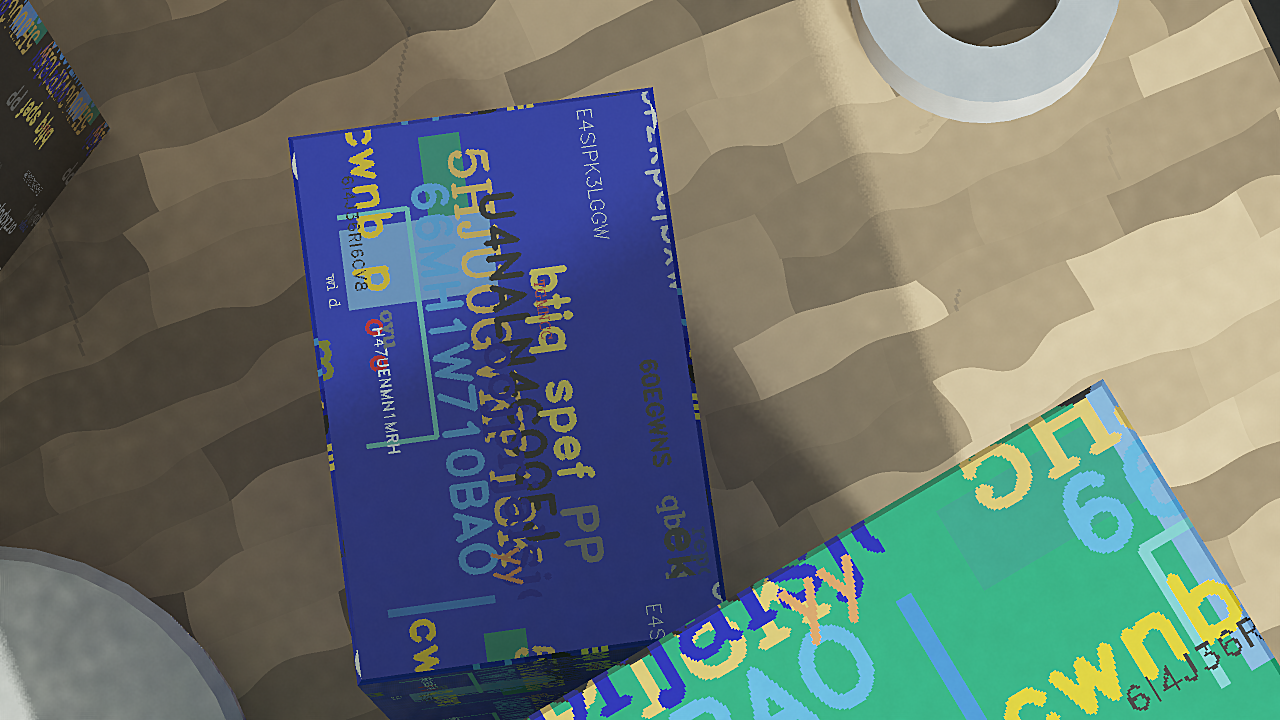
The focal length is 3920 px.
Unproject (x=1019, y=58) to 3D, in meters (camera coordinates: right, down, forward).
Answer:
(0.078, -0.062, 0.808)

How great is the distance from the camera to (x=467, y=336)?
0.638m

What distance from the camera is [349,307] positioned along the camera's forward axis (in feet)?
2.097

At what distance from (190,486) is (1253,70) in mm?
239

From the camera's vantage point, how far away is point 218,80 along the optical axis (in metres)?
0.828

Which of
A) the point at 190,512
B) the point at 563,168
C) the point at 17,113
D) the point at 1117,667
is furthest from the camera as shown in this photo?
the point at 190,512

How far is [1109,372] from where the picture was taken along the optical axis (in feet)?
2.677

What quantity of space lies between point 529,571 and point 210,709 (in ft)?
0.586

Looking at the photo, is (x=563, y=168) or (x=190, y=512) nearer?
(x=563, y=168)

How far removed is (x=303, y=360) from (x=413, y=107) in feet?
0.192

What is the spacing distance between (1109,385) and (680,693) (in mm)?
322

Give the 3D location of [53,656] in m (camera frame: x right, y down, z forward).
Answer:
(-0.119, 0.060, 0.794)

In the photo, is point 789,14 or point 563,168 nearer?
point 563,168

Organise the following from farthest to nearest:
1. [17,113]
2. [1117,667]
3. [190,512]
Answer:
1. [190,512]
2. [17,113]
3. [1117,667]

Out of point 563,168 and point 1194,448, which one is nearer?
point 563,168

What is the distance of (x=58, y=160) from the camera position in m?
0.807

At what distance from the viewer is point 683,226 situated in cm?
82.2

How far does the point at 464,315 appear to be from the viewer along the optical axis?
0.639m

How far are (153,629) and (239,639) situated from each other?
2.1 centimetres

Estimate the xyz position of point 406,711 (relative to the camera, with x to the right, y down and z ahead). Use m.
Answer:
(-0.041, 0.062, 0.688)

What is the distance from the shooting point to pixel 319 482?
0.814 m

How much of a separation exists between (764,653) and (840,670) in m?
0.010

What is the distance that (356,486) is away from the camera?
0.634m
